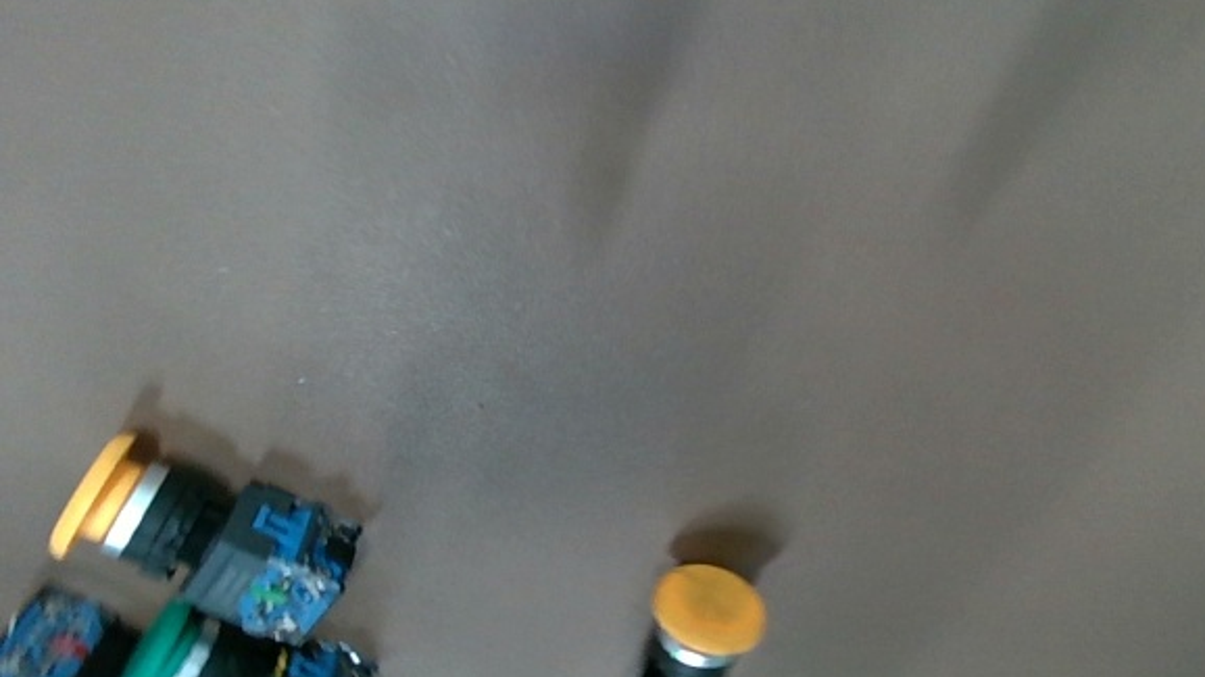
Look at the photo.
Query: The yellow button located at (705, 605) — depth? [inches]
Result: About 10.5 inches from the camera.
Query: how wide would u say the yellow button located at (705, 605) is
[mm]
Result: Close to 38 millimeters.
